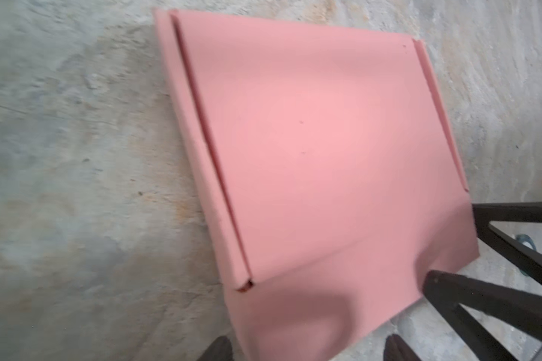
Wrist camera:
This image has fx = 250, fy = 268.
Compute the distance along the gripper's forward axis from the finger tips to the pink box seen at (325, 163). 5.0 cm.
